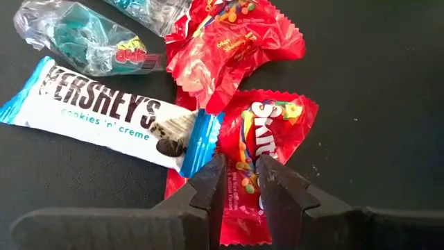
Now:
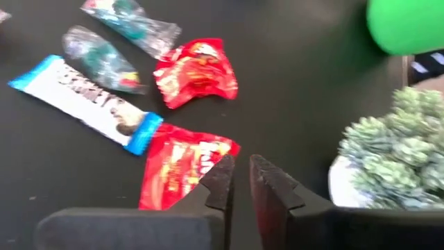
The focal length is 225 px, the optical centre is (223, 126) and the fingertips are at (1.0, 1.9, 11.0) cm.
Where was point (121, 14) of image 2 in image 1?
out of view
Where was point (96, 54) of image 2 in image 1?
[71, 29]
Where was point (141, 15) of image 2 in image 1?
out of view
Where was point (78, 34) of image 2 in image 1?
[32, 7]
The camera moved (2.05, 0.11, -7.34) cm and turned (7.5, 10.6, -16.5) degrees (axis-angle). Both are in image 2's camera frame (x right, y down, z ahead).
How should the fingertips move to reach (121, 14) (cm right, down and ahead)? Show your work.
Same point in image 1: out of view, so can't triangulate
Depth: about 18.5 cm
Right of the camera: about -8.4 cm
Down from the camera: about -9.4 cm
Offset = (right, down, depth) - fingertips = (-8.4, -9.4, 18.5) - (1.0, 1.9, 11.0) = (-9.4, -11.3, 7.5) cm
Between the fingers? no
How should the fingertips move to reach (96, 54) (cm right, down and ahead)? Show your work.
Same point in image 1: (71, 29)
Lens distortion: small
Corrected for the turn = (71, 29) rotated by (-7.5, -10.6, 16.5) degrees = (49, 4)
Shift in y = 4 - 54 = -50 px
Pixels from centre = 4 - 126 = -122 px
Depth = (focal length * move down - pixels from centre * move ahead) / shift = (225 * 0.11 - (-122) * (-7.34)) / (-50) = (24.75 - 895.48) / (-50) = -870.73 / (-50) = 17.4 cm
Right of the camera: about -9.9 cm
Down from the camera: about -5.7 cm
Offset = (right, down, depth) - fingertips = (-9.9, -5.7, 17.4) - (1.0, 1.9, 11.0) = (-10.9, -7.6, 6.4) cm
Between the fingers? no
